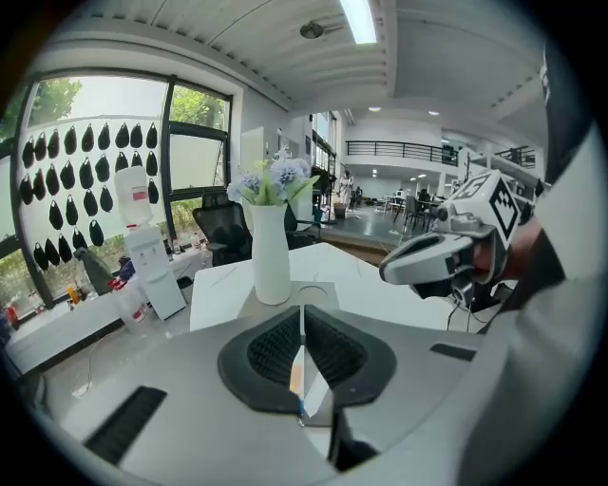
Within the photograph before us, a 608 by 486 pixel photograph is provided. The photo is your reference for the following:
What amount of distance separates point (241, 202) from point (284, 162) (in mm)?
1899

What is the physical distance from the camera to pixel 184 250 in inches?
57.50

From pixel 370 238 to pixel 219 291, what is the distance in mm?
2482

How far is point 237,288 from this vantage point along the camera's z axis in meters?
0.449

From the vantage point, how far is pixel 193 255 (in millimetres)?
1401

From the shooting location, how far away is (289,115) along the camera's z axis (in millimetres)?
2423

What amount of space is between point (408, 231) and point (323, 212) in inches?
86.27

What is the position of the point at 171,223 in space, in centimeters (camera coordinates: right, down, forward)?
(-149.5, -18.0, 130.4)

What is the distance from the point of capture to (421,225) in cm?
341.9

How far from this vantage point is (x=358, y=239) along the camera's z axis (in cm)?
245.6

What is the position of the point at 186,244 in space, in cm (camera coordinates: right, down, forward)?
(-147.6, 6.8, 154.9)

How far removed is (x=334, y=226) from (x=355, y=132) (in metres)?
4.448

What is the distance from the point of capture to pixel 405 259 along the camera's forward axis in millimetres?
129

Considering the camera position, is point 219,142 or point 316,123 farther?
point 316,123

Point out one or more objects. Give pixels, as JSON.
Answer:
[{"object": "package", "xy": [294, 376]}]

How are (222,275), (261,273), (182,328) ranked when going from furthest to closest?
(182,328)
(222,275)
(261,273)

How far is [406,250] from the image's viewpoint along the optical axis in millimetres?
152

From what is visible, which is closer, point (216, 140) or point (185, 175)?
point (185, 175)
